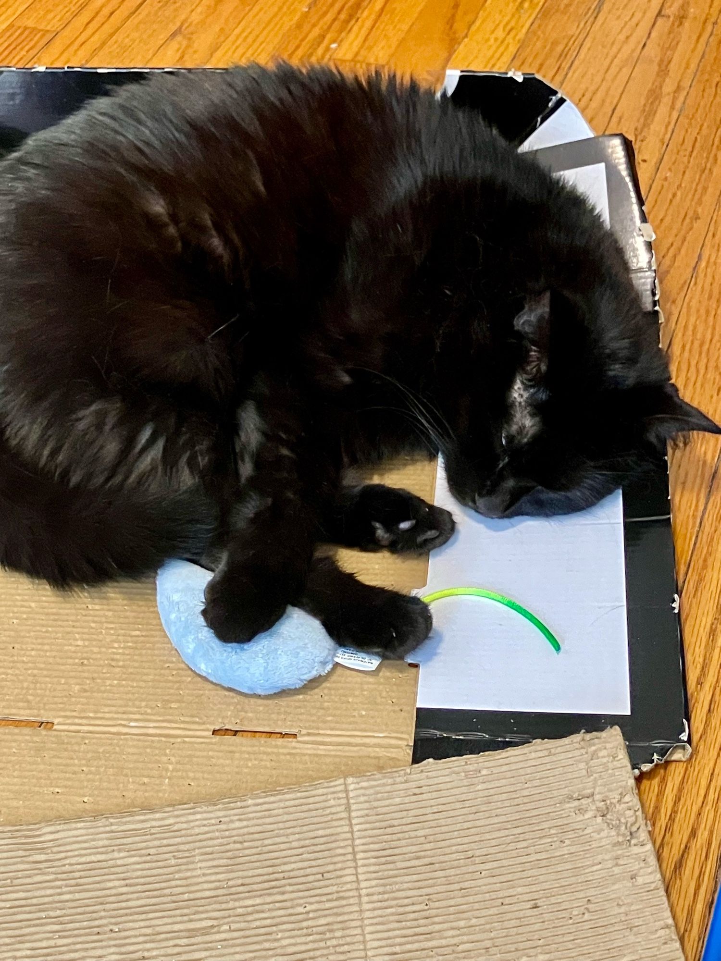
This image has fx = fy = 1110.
Q: Estimate how far from the lens the blue plush cat toy is. Report lengths in centimetres. Return JSON.
A: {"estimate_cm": 58.5}
Q: From the camera, how far is point <53, 357> (centimetres)? Return JSON.
A: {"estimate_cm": 56.9}
Q: Calculate the distance from point <575, 652> to the blue plush cat toy at <239, 660>. Report lengths in centimetres. Return JSON.
A: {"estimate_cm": 18.9}
Q: At what distance from the camera does point <482, 338> appear (centimetres)? Return JSON.
A: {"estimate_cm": 60.2}
